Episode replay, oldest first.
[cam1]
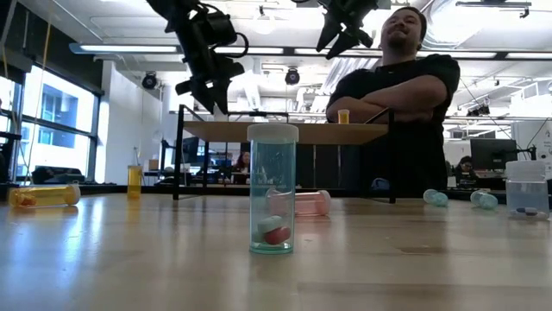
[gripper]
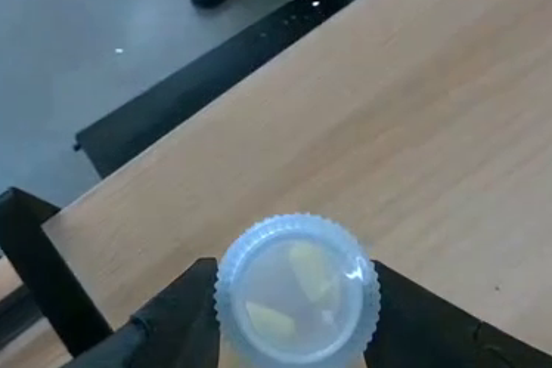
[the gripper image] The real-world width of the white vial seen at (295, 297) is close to 3.1 cm.
